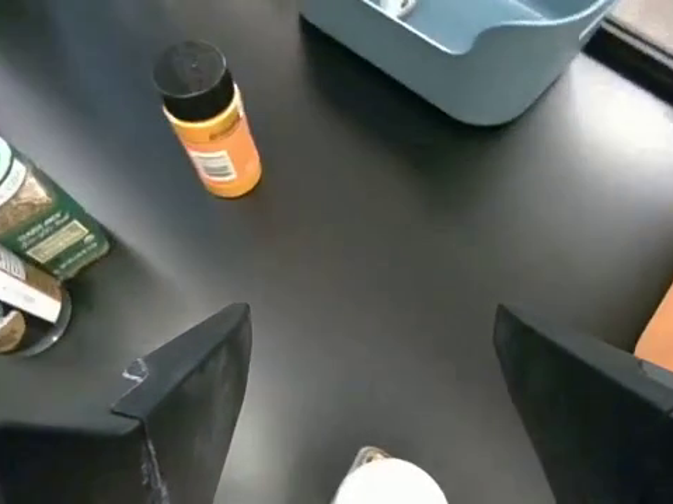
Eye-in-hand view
Swinging the camera right or left: which one points it more away from the dark lid?
Answer: Right.
If a plate must go to the left of both the white-lidded jar and the dark lid in the image, which one must it go beside, the white-lidded jar or the dark lid?
Answer: The dark lid.
